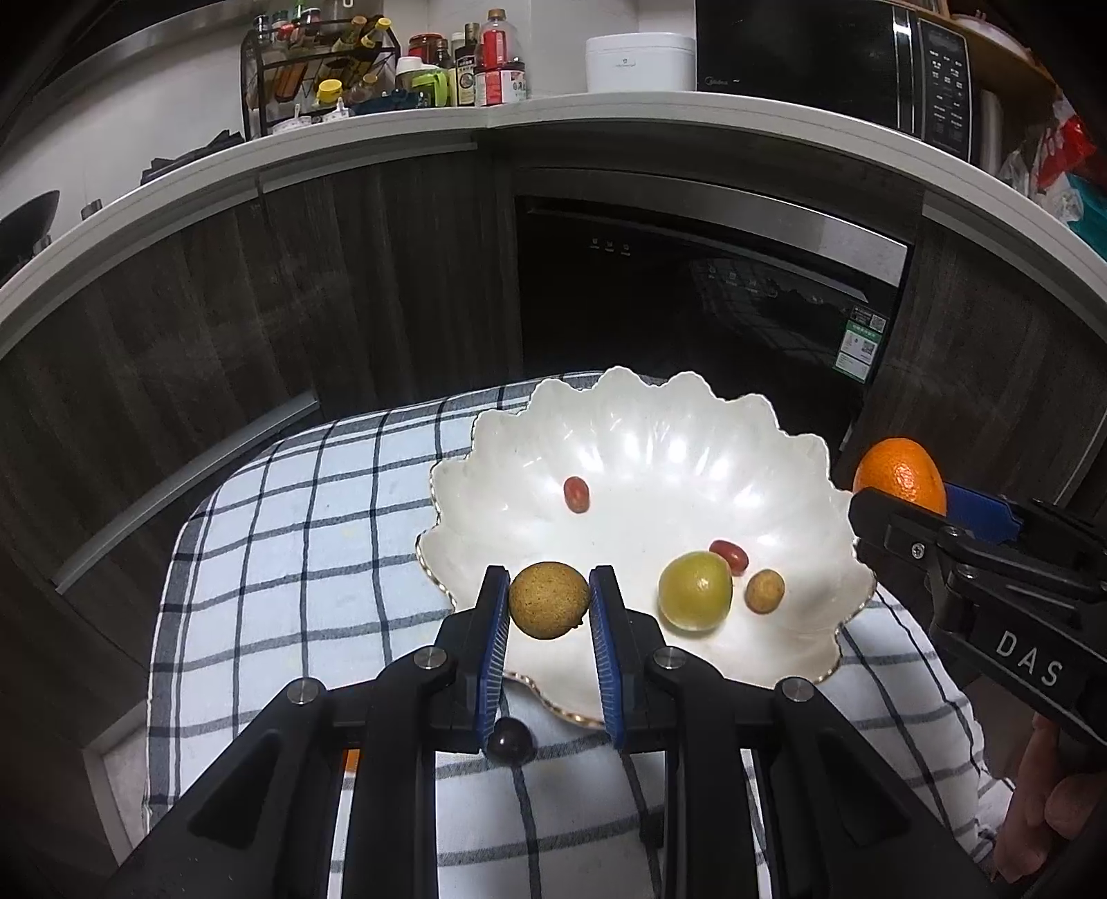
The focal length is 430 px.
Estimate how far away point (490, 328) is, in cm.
78.3
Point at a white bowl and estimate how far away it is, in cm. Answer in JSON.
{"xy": [658, 429], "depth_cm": 34.8}
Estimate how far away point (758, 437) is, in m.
0.308
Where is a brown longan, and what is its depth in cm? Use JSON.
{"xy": [547, 600], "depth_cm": 10.6}
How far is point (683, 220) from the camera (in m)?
0.451
